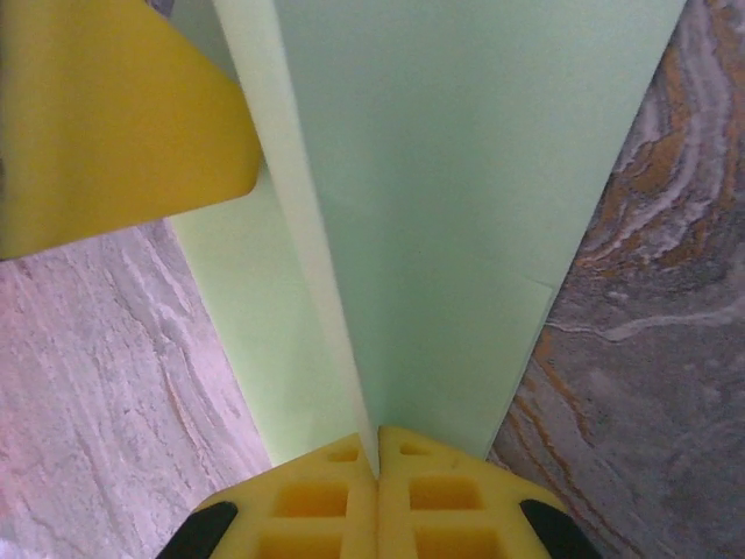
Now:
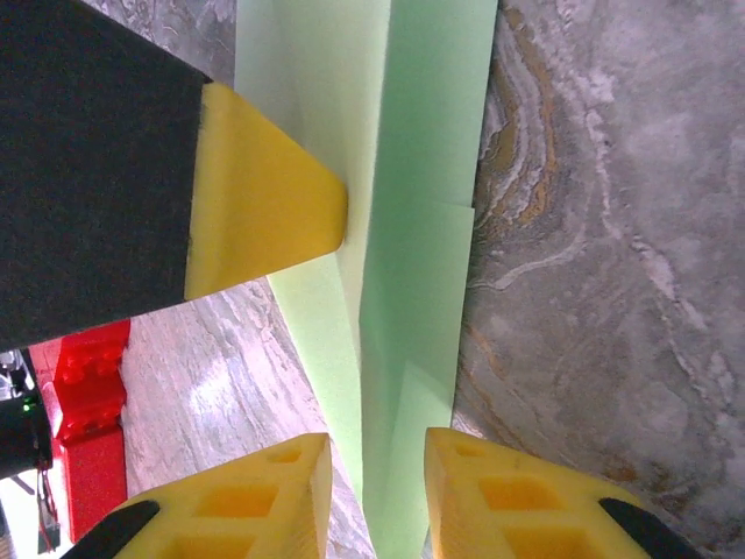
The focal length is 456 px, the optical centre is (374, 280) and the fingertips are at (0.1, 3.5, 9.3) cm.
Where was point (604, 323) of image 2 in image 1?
out of view
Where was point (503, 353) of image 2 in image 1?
[600, 416]
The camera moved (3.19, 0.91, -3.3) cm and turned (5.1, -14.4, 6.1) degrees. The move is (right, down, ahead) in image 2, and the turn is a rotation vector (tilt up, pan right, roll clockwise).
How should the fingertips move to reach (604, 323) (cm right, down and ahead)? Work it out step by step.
Match in image 1: out of view, so can't triangulate
Depth: about 8.2 cm
Right of the camera = (x - centre x) * depth / focal length = (604 - 374) * 8.2 / 456 = 4.1 cm
Down from the camera = (y - centre y) * depth / focal length = (323 - 280) * 8.2 / 456 = 0.8 cm
From the fingertips = (right, down, depth) - fingertips = (4.1, 0.8, 8.2) - (0.1, 3.5, 9.3) = (4.0, -2.7, -1.1) cm
If I closed now, would that point be between the fingertips? no
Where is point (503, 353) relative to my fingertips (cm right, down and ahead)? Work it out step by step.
Match in image 1: (600, 416)
Lens distortion: small
Without the rotation = (600, 416) rotated by (-5.1, 14.4, -6.1) degrees = (799, 455)
Shift in x = 799 - 503 = 296 px
Pixels from centre = 799 - 374 = 425 px
Depth = (focal length * move right - pixels from centre * move ahead) / shift = (456 * 3.19 - 425 * (-3.3)) / 296 = (1454.64 - (-1402.5)) / 296 = 2857.14 / 296 = 9.7 cm
Right of the camera = (x - centre x) * depth / focal length = (503 - 374) * 9.7 / 456 = 2.7 cm
Down from the camera = (y - centre y) * depth / focal length = (353 - 280) * 9.7 / 456 = 1.6 cm
From the fingertips = (right, down, depth) - fingertips = (2.7, 1.6, 9.7) - (0.1, 3.5, 9.3) = (2.6, -1.9, 0.4) cm
If I closed now, would that point be between the fingertips? maybe
